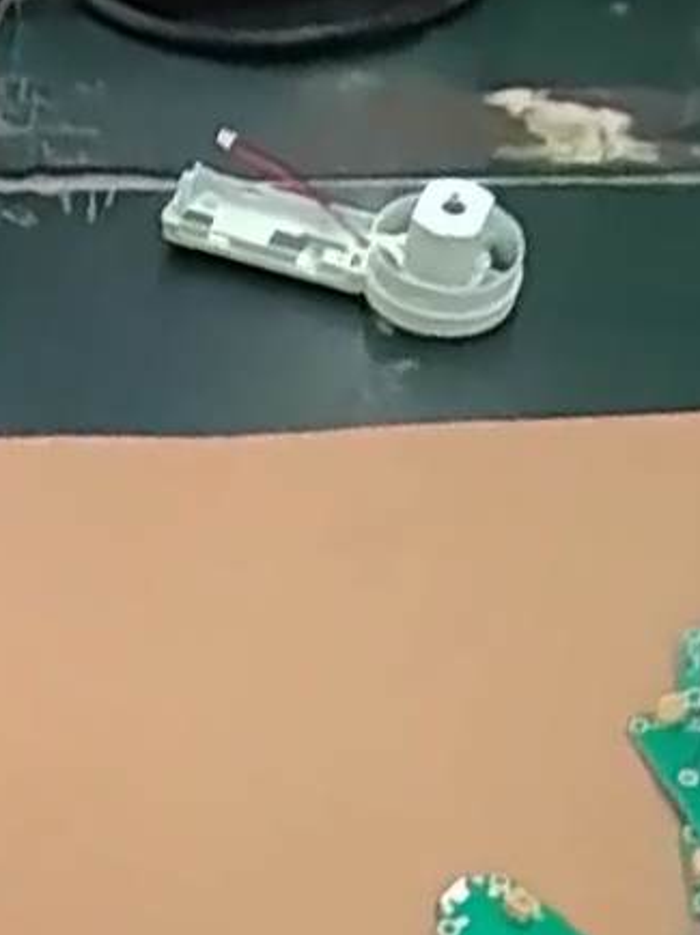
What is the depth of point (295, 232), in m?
0.378
